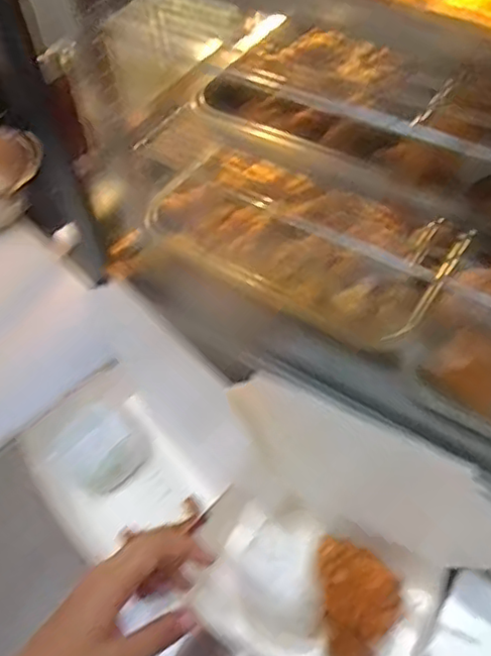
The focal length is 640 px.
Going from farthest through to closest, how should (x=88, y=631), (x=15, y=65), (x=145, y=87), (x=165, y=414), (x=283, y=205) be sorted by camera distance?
(x=15, y=65)
(x=165, y=414)
(x=283, y=205)
(x=145, y=87)
(x=88, y=631)

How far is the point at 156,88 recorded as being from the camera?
0.556 metres

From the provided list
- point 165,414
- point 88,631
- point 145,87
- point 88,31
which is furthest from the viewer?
point 165,414

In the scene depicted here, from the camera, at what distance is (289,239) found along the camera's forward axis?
0.594 metres

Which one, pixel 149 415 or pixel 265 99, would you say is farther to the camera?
pixel 149 415

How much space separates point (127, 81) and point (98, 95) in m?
0.029

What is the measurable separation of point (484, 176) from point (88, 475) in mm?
448

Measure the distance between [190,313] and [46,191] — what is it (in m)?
0.343

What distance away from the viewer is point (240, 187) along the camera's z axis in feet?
2.075

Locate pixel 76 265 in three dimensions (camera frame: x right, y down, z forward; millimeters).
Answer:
(-264, -97, 978)

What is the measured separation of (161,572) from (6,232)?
61.5 cm

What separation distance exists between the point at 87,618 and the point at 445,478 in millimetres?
320

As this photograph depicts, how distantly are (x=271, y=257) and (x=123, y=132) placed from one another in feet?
0.587

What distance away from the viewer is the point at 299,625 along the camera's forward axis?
54.0 centimetres

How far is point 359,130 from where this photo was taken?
0.453 m

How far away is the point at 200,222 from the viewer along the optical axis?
2.049ft

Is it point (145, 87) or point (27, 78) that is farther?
point (27, 78)

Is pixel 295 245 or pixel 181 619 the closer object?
pixel 181 619

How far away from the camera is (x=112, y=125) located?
1.804 ft

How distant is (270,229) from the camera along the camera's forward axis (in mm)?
604

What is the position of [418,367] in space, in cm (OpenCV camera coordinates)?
(13.8, 3.0, 52.1)

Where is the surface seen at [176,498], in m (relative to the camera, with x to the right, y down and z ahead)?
(-0.067, 0.162, 0.642)

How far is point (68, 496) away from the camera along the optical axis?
63.8cm
